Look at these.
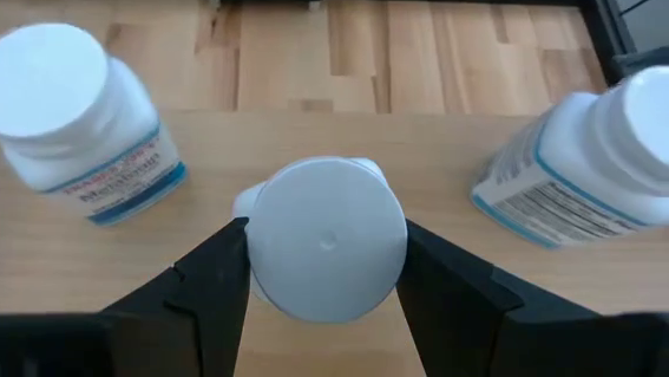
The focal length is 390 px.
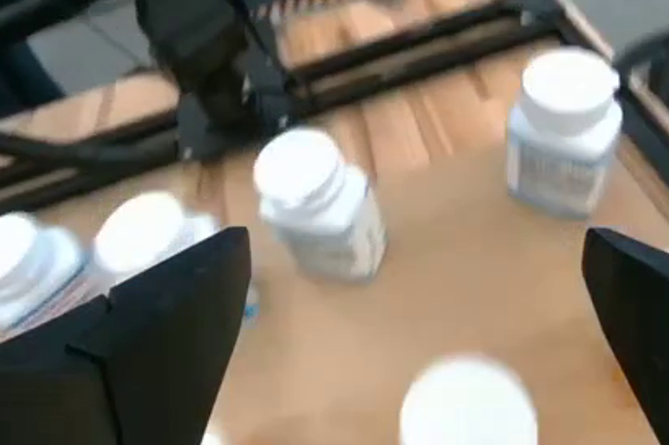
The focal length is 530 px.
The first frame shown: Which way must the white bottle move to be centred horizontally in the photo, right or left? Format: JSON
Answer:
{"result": "right"}
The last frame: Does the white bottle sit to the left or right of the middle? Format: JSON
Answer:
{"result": "right"}
